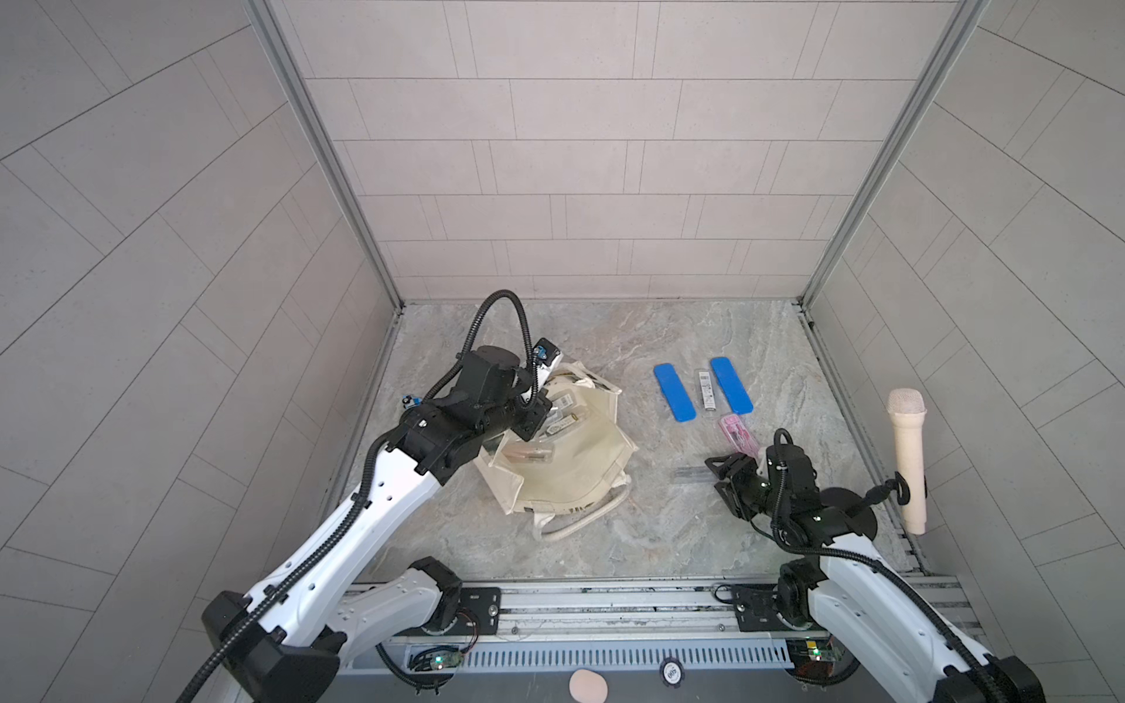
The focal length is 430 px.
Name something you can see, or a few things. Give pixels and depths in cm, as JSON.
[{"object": "cream canvas tote bag", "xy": [573, 474], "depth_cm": 83.2}, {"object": "clear case with pink compass", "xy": [516, 453], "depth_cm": 88.2}, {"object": "round black white button", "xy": [670, 670], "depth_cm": 68.0}]
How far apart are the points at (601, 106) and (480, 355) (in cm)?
60.4
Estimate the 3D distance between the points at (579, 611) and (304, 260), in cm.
84.7
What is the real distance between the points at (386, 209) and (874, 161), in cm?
110.2
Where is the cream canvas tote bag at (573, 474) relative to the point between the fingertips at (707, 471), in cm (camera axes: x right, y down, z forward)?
-26.4, 0.0, -1.9
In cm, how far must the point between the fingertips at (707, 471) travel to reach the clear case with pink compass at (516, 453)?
38.4
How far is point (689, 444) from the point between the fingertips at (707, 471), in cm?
9.5
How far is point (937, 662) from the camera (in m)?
0.432
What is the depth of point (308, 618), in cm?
38.8
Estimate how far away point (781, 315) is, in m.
1.182
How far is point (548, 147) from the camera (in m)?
0.918
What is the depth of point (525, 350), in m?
0.592
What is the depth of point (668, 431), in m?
0.957
